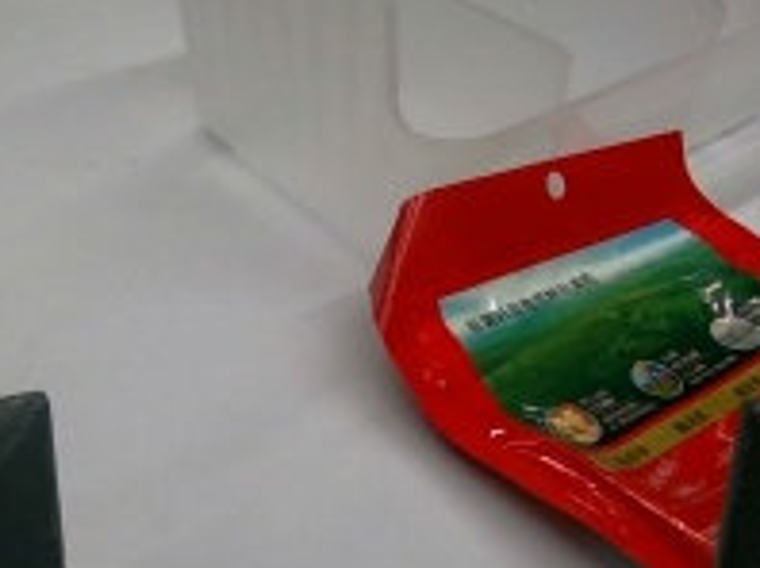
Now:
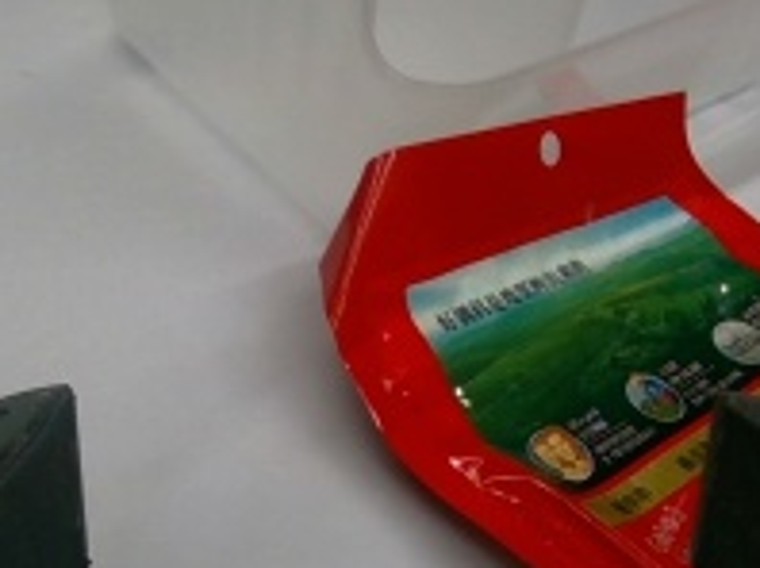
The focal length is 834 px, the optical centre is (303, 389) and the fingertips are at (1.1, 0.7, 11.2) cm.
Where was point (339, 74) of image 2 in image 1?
[375, 139]
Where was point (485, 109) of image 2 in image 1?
[499, 156]
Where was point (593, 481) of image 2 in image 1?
[600, 442]
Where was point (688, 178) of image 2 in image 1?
[690, 202]
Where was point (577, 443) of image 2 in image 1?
[587, 415]
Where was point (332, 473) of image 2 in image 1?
[385, 446]
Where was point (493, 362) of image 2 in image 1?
[514, 356]
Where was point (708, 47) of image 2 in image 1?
[696, 92]
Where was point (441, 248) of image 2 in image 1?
[467, 267]
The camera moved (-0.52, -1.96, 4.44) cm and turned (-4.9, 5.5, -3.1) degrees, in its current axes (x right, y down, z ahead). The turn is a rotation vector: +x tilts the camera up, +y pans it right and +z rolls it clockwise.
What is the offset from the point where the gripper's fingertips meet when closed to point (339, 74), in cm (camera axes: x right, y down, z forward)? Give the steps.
Same point in image 1: (375, 139)
Lens distortion: small
Without the rotation = (375, 139) rotated by (4.9, -5.5, 3.1) degrees = (311, 63)
Shift in x = 311 − 339 = -28 px
Pixels from centre = 311 − 303 = 8 px
Depth = (focal length × move right − pixels from centre × move ahead) ÷ shift = (834 × (-0.52) − 8 × 4.44) ÷ (-28) = (-433.68 − 35.52) ÷ (-28) = -469.2 ÷ (-28) = 16.8 cm
Right of the camera = (x − centre x) × depth ÷ focal length = (339 − 303) × 16.8 ÷ 834 = 0.7 cm
Down from the camera = (y − centre y) × depth ÷ focal length = (74 − 389) × 16.8 ÷ 834 = -6.3 cm
From the fingertips = (right, down, depth) − fingertips = (0.7, -6.3, 16.8) − (1.1, 0.7, 11.2) = (-0.4, -7.0, 5.6) cm
Between the fingers? no
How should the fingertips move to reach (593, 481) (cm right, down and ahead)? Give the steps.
Same point in image 1: (600, 442)
Lens distortion: small
Without the rotation = (600, 442) rotated by (4.9, -5.5, 3.1) degrees = (511, 383)
Shift in y = 383 − 481 = -98 px
Pixels from centre = 383 − 389 = -6 px
Depth = (focal length × move down − pixels from centre × move ahead) ÷ shift = (834 × (-1.96) − (-6) × 4.44) ÷ (-98) = (-1634.64 − (-26.64)) ÷ (-98) = -1608 ÷ (-98) = 16.4 cm
Right of the camera = (x − centre x) × depth ÷ focal length = (593 − 303) × 16.4 ÷ 834 = 5.7 cm
Down from the camera = (y − centre y) × depth ÷ focal length = (481 − 389) × 16.4 ÷ 834 = 1.8 cm
From the fingertips = (right, down, depth) − fingertips = (5.7, 1.8, 16.4) − (1.1, 0.7, 11.2) = (4.6, 1.1, 5.2) cm
Between the fingers? no
